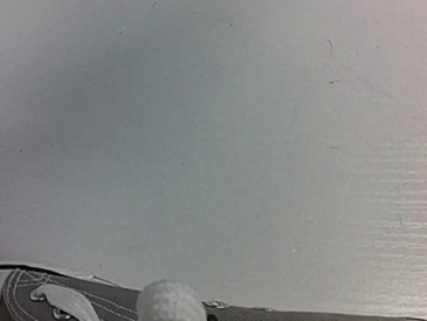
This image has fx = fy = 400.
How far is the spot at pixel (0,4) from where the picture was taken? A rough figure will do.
about 39 centimeters
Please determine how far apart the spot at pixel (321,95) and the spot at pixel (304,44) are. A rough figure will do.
about 4 centimeters
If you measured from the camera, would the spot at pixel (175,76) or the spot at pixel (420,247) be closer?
the spot at pixel (420,247)
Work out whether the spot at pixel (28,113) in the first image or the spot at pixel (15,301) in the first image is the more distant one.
the spot at pixel (28,113) in the first image
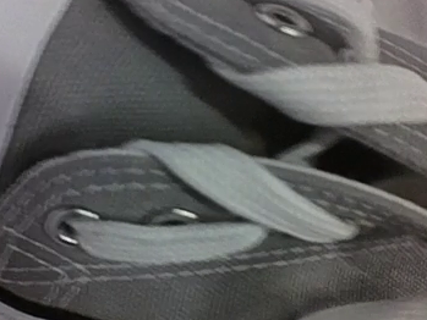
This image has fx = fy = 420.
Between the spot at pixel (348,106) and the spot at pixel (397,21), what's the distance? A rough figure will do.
about 9 centimeters
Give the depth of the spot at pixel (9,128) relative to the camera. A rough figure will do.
about 10 centimeters
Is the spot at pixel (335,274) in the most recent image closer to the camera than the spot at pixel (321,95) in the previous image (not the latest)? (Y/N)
Y
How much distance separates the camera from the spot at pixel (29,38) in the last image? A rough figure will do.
about 11 centimeters
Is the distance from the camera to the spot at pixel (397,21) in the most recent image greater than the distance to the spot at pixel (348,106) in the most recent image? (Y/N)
Y
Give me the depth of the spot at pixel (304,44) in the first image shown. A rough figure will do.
about 26 centimeters
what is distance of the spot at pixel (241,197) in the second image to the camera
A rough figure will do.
about 7 centimeters
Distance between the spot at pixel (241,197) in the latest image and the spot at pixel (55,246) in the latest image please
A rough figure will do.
about 4 centimeters
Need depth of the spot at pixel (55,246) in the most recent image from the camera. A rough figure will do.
about 7 centimeters
